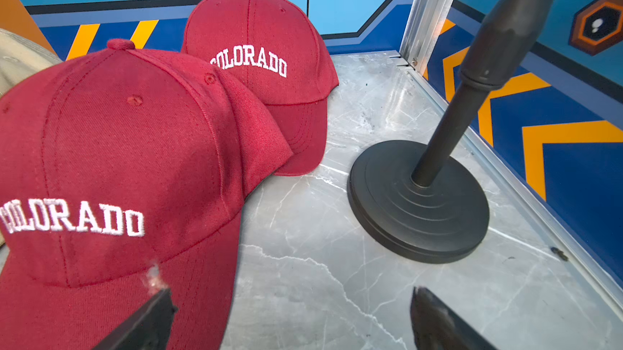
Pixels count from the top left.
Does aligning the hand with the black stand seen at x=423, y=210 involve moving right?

yes

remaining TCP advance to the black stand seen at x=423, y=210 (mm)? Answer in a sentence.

The approach-axis offset between the TCP and the black stand seen at x=423, y=210 is 95 millimeters.

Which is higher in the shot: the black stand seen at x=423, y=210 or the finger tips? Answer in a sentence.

The black stand seen at x=423, y=210 is higher in the shot.

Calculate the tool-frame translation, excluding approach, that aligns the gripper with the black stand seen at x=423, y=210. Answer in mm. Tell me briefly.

Move 103 millimeters right and 29 millimeters down.

